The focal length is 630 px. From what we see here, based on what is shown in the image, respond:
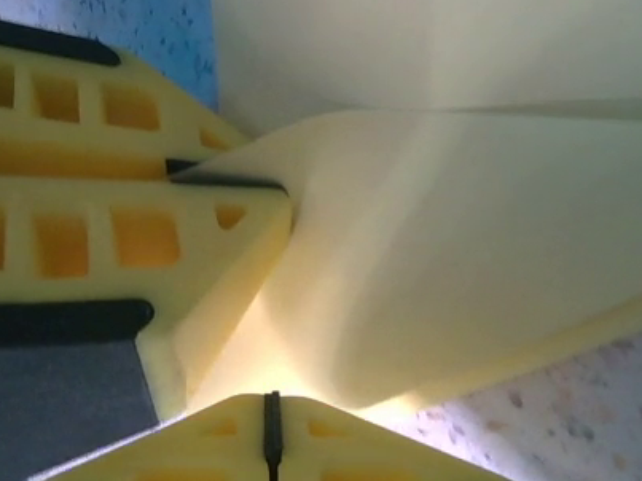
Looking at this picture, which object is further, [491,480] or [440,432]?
[440,432]

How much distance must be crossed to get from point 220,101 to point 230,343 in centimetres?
5.0

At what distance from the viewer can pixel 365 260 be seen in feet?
0.33

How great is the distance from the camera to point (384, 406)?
108 mm

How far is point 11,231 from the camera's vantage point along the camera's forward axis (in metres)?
0.08

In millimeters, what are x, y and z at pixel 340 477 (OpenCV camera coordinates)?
(2, 26, 71)

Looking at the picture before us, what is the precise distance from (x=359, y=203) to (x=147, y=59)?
6.5cm

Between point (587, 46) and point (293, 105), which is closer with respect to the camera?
point (587, 46)

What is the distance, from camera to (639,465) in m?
0.08

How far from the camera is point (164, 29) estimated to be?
0.12 m

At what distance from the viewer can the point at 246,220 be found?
96 millimetres

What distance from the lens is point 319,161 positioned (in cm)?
10.1

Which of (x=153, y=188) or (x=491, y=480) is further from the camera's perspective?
(x=153, y=188)

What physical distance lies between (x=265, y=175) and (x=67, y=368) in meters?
0.04

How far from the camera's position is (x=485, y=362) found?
9.2 centimetres

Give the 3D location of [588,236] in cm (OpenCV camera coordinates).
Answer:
(3.2, -0.1, 7.7)

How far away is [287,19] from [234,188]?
3.0cm
